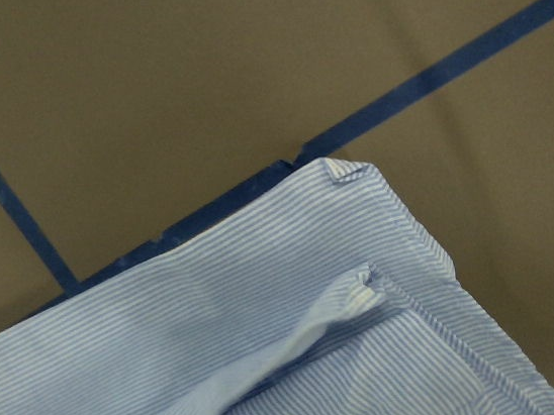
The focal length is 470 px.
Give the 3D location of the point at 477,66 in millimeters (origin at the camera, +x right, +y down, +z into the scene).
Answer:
(82, -58, 192)

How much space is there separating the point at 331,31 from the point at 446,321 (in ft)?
0.44

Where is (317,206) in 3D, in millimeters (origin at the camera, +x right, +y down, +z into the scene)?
(17, 0, 192)

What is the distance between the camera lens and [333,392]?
20.2cm

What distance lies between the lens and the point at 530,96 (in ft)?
0.64

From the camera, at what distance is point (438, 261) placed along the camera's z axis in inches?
7.87

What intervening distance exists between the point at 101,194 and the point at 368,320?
0.14 m

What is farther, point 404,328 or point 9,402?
point 9,402

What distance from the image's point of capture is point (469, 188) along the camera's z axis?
0.20m

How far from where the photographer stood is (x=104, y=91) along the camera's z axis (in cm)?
21.1

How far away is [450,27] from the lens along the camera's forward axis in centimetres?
19.2

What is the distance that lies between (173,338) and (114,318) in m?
0.03

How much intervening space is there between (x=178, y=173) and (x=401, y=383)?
0.441 ft

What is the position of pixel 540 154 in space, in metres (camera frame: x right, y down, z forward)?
(0.111, -0.022, 0.199)

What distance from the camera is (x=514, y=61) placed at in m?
0.19

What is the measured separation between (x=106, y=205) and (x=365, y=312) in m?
0.13

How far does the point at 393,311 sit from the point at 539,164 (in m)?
0.09

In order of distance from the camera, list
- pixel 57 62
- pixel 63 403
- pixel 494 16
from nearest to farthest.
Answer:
pixel 494 16, pixel 57 62, pixel 63 403

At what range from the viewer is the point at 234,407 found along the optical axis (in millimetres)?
212

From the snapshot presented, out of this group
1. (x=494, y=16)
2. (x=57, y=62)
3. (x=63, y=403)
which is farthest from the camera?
(x=63, y=403)

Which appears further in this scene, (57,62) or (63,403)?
(63,403)

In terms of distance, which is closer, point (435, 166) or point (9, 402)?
point (435, 166)

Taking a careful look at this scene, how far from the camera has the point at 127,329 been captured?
0.22 meters
